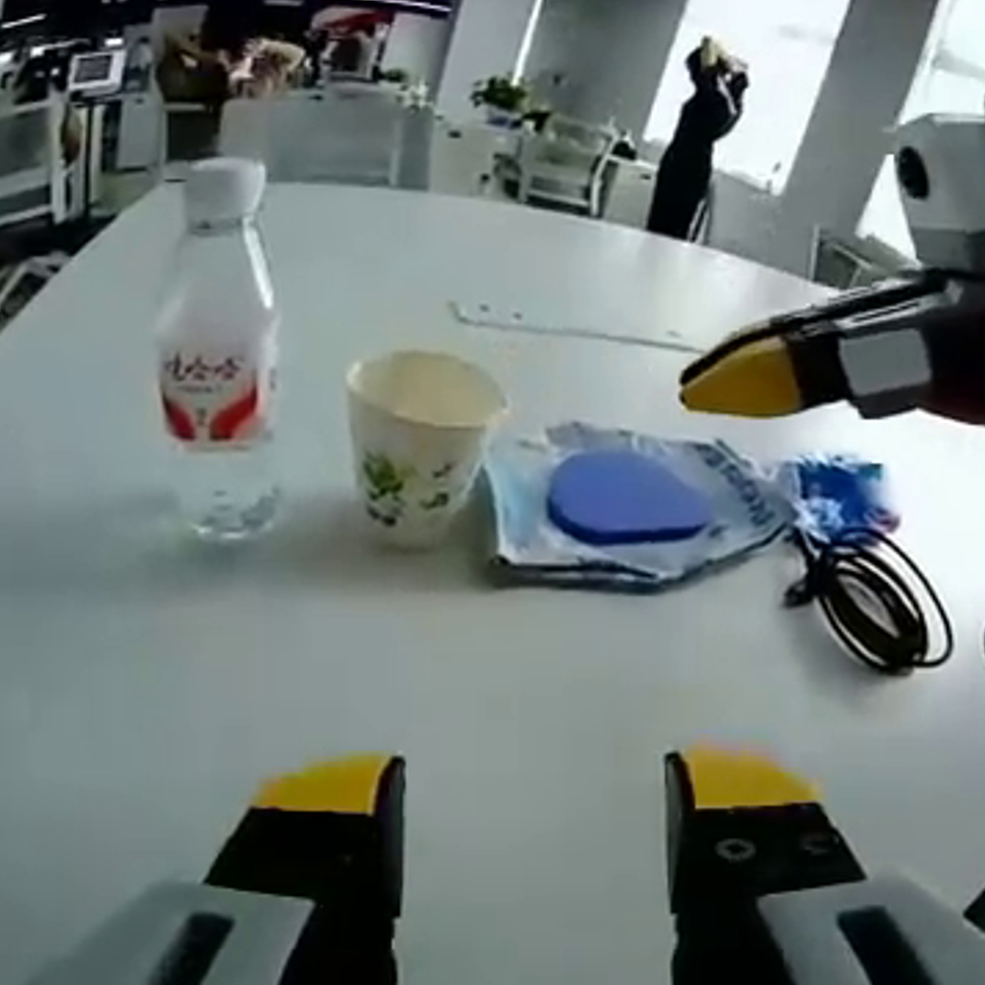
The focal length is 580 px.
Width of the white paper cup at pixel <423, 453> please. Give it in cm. 6 cm.
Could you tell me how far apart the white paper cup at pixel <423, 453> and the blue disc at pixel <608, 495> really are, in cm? 14 cm.
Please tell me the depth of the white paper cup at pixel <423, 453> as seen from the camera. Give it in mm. 245 mm.
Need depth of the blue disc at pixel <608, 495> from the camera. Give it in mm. 345 mm.
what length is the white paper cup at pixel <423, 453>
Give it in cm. 9 cm.
